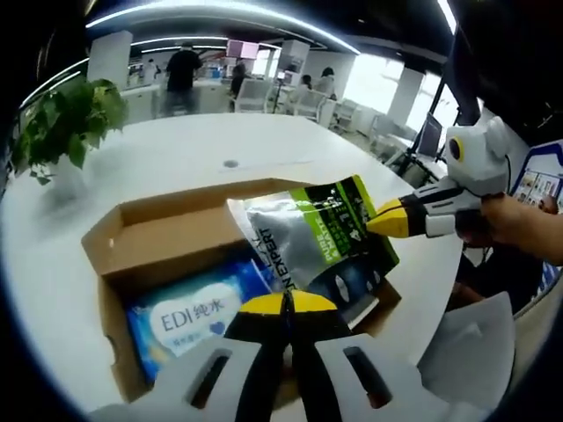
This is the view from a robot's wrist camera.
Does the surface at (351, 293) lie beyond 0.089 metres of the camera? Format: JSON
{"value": true}
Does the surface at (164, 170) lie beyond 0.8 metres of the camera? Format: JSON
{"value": false}
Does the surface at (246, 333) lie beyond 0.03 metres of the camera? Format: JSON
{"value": true}
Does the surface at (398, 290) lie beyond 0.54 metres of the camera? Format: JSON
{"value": false}
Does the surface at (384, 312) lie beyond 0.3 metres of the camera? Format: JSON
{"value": false}
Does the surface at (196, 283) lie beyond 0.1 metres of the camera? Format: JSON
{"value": true}
